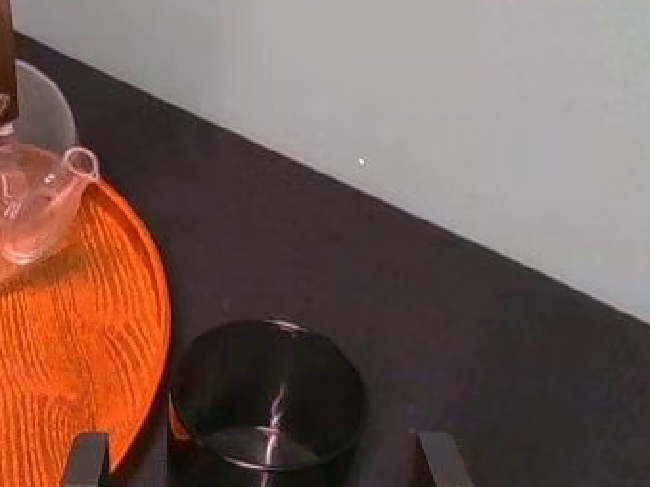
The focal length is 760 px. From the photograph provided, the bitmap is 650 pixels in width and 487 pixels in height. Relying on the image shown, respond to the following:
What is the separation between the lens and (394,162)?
45.2 centimetres

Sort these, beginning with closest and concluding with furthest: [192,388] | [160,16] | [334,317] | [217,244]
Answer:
[192,388]
[334,317]
[217,244]
[160,16]

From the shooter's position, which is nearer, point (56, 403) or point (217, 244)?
point (56, 403)

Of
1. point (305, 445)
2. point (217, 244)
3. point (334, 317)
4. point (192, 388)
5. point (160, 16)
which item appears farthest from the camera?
point (160, 16)

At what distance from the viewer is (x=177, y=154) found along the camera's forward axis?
1.542 feet

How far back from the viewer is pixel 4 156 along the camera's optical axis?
0.305m

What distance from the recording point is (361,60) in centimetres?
43.5

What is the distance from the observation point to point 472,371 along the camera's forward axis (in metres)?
0.354

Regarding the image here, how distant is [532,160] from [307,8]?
153 mm

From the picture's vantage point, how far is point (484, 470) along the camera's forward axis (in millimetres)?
309

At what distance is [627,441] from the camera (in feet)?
1.098

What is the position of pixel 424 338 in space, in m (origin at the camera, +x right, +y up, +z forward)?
(0.046, -0.045, 0.367)

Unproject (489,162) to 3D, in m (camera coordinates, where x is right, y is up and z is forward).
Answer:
(0.088, 0.044, 0.420)

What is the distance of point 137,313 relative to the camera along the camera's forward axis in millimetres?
346

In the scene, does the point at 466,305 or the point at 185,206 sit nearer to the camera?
the point at 466,305

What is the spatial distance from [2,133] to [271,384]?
15.3 centimetres

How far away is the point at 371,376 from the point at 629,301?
156mm

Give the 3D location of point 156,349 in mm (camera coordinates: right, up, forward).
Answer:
(-74, -47, 326)

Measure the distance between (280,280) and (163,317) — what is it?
7.1 centimetres

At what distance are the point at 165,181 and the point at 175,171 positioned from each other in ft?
0.044

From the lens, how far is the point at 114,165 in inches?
17.78

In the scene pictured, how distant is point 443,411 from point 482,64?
179 millimetres

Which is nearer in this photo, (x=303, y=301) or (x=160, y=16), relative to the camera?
(x=303, y=301)
